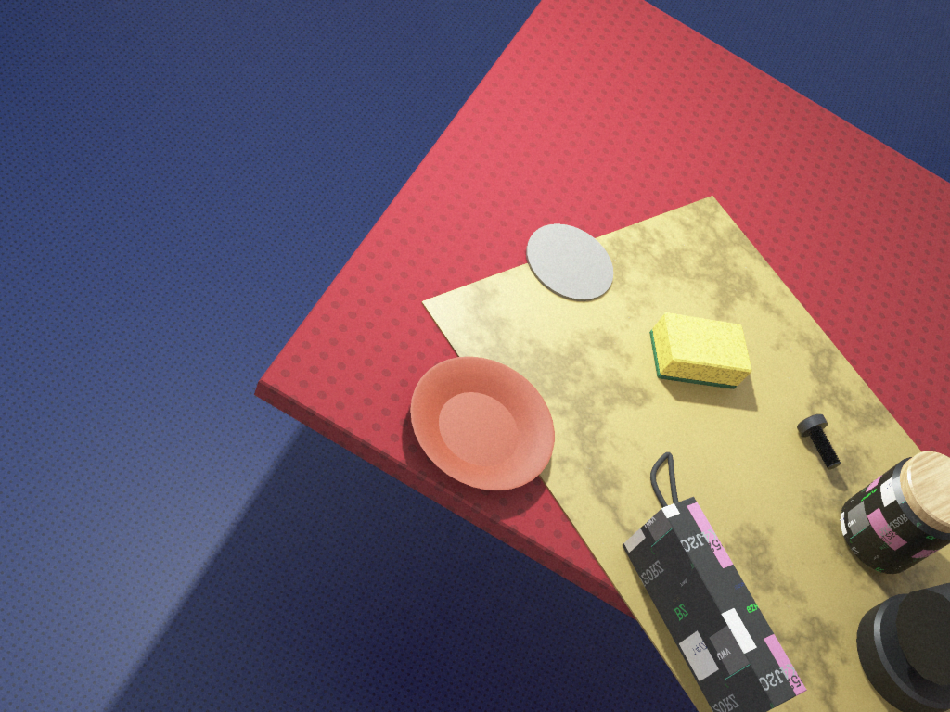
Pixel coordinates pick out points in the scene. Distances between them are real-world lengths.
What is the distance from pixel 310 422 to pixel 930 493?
57.9 cm

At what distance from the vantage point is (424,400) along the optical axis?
1.025 meters

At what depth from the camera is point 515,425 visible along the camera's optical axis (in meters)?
1.056

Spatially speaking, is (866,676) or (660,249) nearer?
(866,676)

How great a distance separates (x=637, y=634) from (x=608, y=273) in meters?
0.707

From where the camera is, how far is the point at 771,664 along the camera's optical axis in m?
0.916

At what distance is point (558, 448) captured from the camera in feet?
3.490

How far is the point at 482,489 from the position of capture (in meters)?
0.990

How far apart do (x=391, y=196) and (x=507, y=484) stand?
1.092 m

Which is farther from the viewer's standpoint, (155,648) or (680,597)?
(155,648)

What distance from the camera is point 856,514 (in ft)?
3.607

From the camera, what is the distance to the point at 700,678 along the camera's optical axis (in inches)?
38.20

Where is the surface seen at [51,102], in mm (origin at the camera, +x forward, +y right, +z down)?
(1860, -708, -424)

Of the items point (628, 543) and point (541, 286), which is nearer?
point (628, 543)

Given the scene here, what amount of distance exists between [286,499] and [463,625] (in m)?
0.314

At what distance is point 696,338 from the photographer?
115.0 centimetres

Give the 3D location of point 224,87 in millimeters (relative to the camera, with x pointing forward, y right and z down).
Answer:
(2008, -451, -484)
